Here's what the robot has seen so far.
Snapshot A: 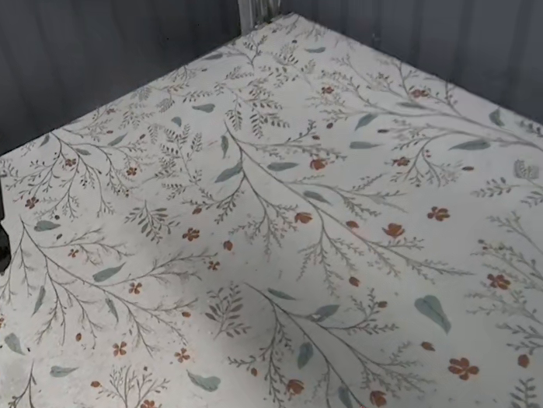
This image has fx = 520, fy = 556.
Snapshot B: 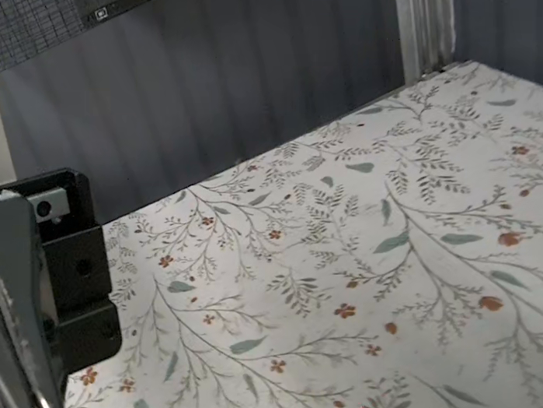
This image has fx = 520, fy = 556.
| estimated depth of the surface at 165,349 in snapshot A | 439 mm. |
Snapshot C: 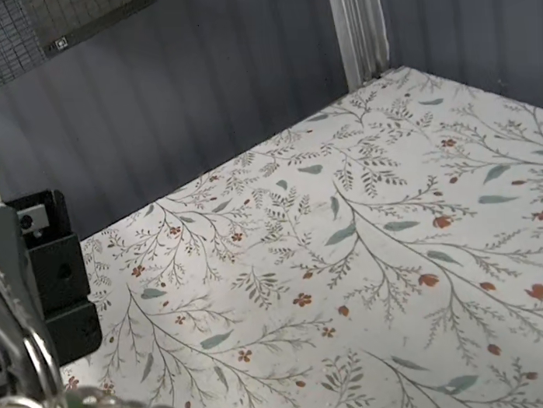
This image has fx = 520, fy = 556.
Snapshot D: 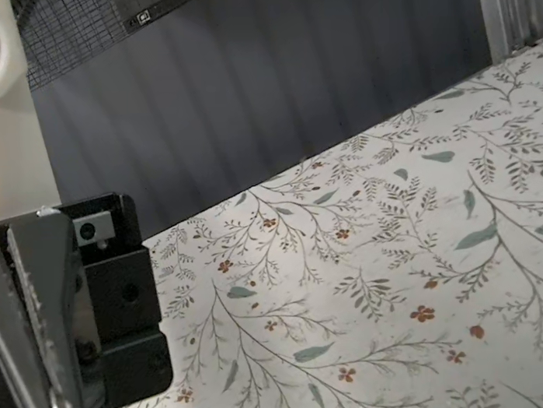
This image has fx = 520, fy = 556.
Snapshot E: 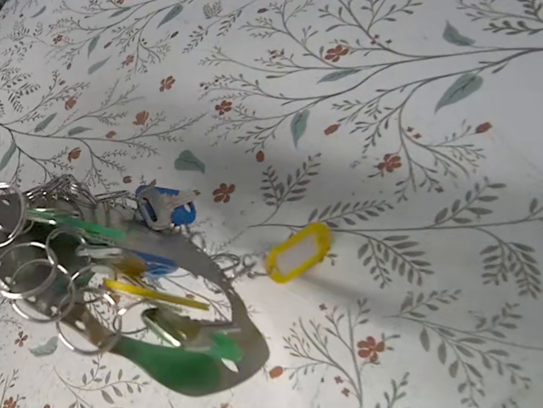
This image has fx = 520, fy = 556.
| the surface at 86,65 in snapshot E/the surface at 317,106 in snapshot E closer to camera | The surface at 317,106 in snapshot E. |
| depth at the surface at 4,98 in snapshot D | 149 mm. |
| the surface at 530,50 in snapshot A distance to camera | 615 mm. |
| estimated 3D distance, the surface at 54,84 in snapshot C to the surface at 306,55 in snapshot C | 397 mm. |
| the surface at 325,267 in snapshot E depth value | 350 mm. |
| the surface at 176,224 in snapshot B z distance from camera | 676 mm. |
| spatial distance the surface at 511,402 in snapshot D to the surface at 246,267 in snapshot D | 264 mm. |
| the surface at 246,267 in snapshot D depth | 611 mm. |
